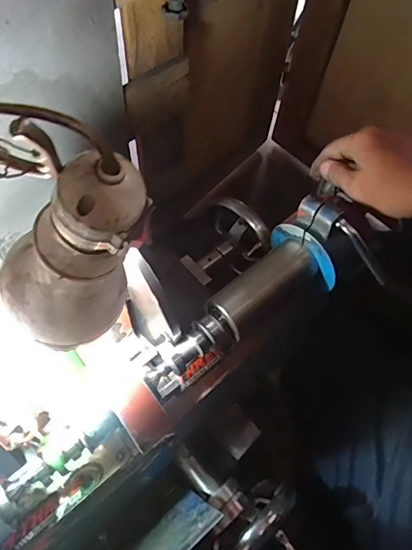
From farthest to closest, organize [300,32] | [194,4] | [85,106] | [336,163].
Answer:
[300,32]
[194,4]
[85,106]
[336,163]

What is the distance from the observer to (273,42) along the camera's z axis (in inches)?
46.99

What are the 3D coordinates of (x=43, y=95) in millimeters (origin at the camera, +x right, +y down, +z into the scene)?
(-205, -226, 521)

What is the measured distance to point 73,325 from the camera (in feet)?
0.79

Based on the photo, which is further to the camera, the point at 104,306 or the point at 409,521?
the point at 409,521

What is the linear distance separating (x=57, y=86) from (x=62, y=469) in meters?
0.44

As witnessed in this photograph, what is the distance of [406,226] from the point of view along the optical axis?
41.9 centimetres

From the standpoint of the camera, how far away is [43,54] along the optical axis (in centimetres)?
48.9

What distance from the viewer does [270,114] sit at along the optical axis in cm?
143.7

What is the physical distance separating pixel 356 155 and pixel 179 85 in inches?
15.07

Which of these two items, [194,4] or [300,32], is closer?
[194,4]

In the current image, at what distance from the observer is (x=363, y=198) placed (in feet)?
1.33

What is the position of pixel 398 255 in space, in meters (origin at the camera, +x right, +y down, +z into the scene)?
(0.202, -0.022, 0.466)

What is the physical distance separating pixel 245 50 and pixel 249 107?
202mm

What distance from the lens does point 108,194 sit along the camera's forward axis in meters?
0.15

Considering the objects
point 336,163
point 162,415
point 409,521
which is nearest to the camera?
point 162,415

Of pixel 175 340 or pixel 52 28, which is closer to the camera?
pixel 175 340

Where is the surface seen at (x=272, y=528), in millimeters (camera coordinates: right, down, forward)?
(62, 240, 430)

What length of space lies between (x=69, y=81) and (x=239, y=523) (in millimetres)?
545

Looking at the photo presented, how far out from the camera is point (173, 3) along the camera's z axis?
543mm

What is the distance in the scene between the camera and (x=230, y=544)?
447 millimetres

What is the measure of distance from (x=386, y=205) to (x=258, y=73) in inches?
39.86

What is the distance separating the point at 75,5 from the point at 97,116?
149 mm
